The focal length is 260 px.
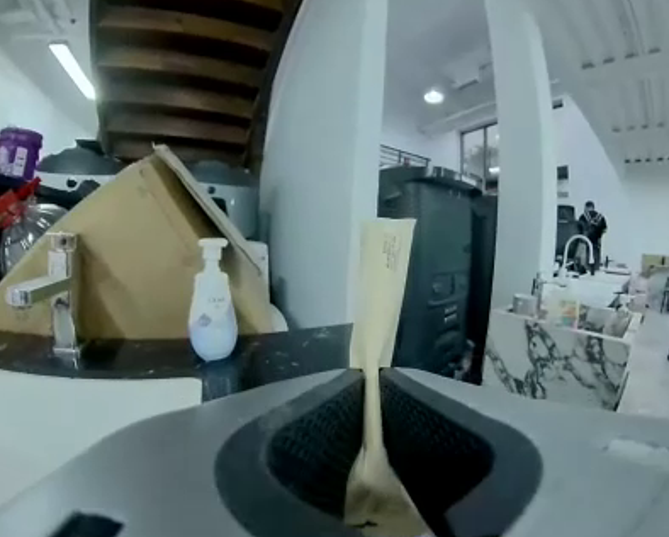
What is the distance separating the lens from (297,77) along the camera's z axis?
1438 millimetres

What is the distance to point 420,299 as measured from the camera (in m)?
0.987

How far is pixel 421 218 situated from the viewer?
3.186ft

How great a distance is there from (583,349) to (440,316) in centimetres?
58.3

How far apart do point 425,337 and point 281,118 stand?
184.1 centimetres

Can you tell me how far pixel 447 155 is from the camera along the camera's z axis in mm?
6589

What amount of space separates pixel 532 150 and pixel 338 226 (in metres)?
1.019

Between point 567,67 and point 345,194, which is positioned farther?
point 567,67

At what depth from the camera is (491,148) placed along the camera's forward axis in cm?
553.9

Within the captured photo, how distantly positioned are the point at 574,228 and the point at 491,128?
5258 mm

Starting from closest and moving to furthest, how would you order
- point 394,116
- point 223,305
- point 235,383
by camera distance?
point 235,383 → point 223,305 → point 394,116

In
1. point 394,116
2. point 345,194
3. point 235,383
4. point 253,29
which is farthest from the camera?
point 394,116

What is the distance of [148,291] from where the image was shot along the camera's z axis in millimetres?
381

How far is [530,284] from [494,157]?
6275 mm

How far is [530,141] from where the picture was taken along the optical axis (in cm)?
92.6

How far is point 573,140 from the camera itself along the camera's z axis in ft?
12.879

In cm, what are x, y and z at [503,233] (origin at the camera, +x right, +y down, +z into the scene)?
(86.0, -16.5, 113.0)

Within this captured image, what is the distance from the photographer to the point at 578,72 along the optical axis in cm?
140.1

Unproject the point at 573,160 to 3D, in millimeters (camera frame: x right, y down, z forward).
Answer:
(5427, -2392, 4048)

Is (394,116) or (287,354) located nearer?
(287,354)

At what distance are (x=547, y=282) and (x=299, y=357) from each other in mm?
962

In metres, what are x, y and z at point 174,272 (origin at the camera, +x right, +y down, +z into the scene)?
(-0.253, 0.011, 0.383)

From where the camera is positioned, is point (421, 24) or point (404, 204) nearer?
point (404, 204)
